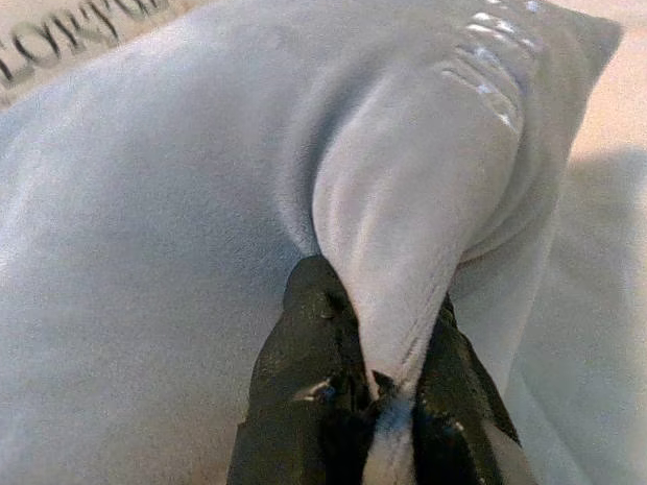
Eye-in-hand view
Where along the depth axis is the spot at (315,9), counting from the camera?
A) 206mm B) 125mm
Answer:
B) 125mm
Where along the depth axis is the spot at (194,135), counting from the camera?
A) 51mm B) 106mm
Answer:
B) 106mm
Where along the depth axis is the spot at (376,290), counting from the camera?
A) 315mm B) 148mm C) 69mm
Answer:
C) 69mm
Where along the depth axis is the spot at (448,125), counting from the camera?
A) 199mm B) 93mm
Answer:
B) 93mm
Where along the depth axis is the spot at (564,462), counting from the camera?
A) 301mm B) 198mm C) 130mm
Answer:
B) 198mm
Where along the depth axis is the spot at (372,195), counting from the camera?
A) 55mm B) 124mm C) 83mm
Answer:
C) 83mm
